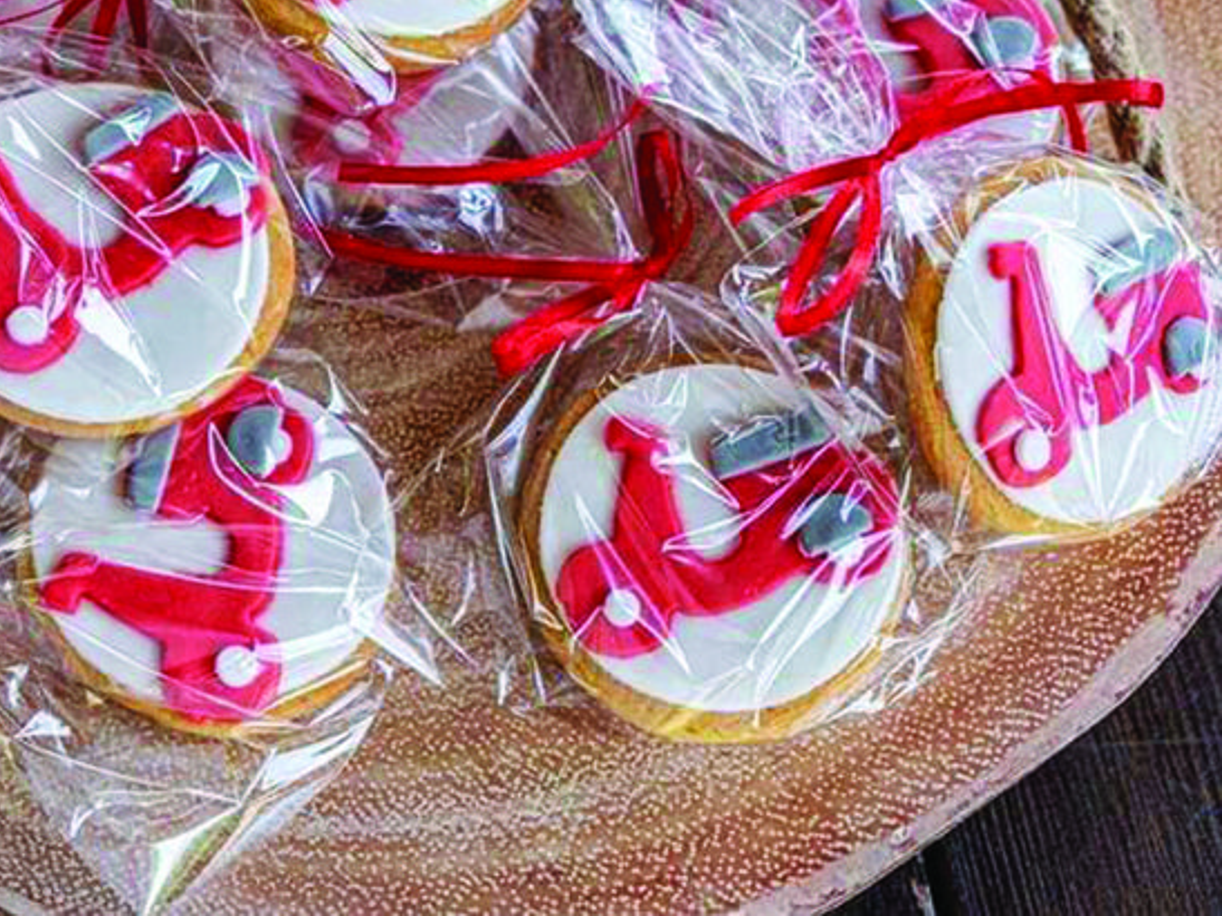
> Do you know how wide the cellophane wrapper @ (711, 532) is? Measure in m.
0.087 m, roughly.
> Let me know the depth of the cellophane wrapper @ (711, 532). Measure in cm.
The depth is 48.0 cm.
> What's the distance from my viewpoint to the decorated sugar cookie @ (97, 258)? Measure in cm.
Depth: 47.5 cm.
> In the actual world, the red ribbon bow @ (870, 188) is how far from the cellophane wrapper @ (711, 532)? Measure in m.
It's about 0.067 m.
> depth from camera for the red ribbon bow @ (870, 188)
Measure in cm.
That's 48.7 cm.
